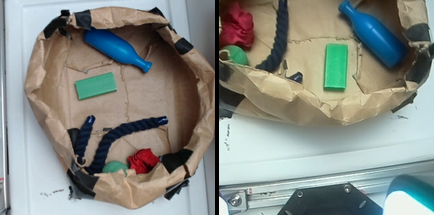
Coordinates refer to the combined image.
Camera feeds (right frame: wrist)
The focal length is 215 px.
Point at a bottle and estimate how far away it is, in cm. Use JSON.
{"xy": [375, 33], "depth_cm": 27.0}
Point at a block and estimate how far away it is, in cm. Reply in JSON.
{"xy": [336, 66], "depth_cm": 28.7}
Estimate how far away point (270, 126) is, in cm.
29.5
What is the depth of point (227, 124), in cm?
29.7
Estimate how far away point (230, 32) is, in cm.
26.6
